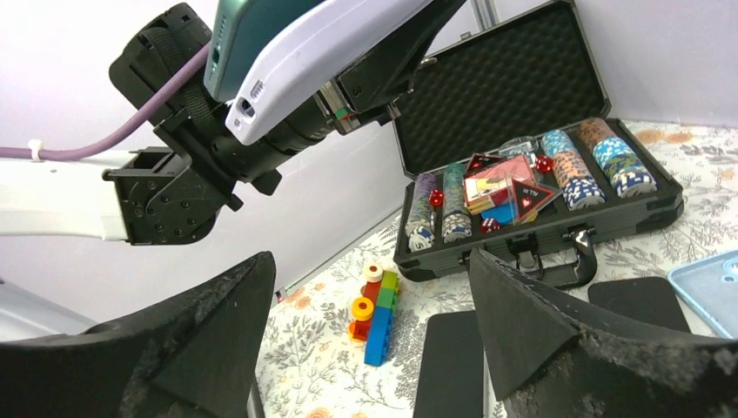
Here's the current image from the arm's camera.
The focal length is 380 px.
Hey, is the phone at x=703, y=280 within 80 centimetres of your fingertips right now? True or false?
True.
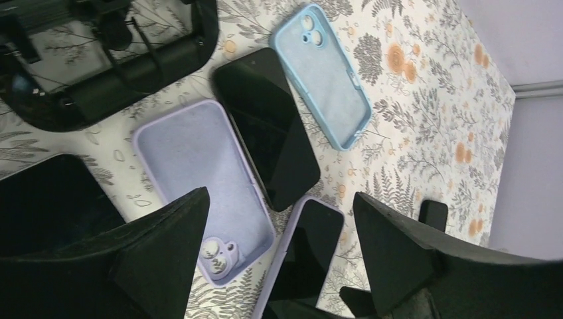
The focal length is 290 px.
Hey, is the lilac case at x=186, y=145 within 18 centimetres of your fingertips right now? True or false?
True.
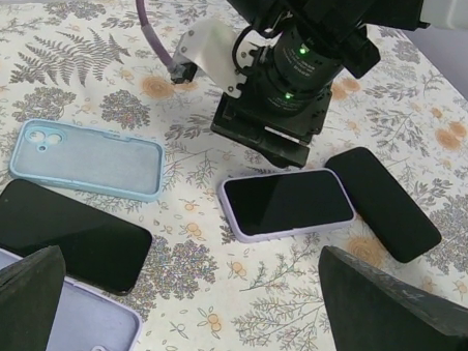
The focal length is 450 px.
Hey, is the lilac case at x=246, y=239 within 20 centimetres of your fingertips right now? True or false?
False.
